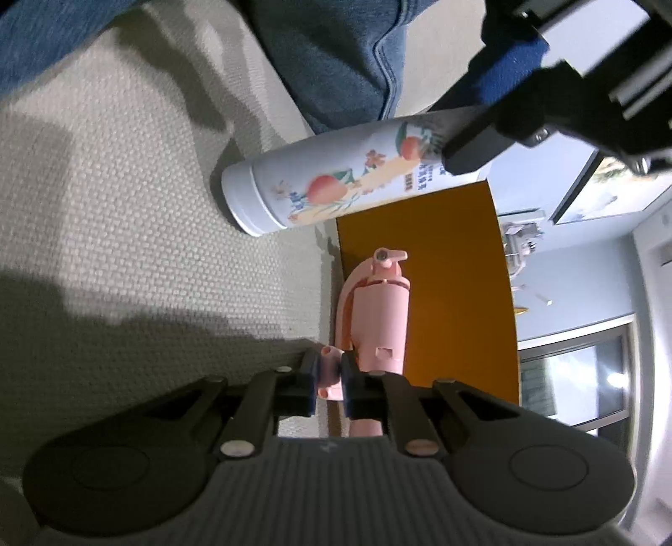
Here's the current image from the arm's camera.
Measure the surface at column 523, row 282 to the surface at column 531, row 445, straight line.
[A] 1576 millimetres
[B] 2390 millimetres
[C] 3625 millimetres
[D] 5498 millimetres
B
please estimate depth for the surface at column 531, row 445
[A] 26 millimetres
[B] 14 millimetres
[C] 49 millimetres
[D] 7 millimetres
C
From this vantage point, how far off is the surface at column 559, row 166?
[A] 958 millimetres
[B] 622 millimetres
A
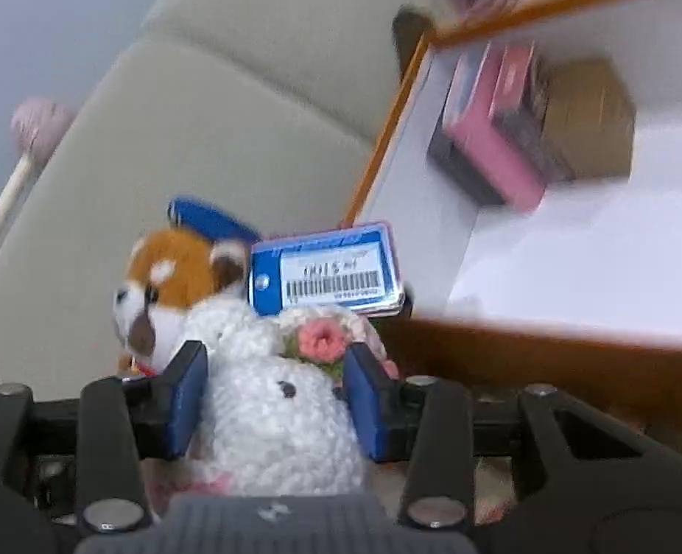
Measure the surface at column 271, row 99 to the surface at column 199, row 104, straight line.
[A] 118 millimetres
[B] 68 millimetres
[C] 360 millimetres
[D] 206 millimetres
B
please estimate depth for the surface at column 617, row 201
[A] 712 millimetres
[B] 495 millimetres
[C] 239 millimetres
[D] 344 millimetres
D
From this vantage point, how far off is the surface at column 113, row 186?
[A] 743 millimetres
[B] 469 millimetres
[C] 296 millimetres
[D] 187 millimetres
B
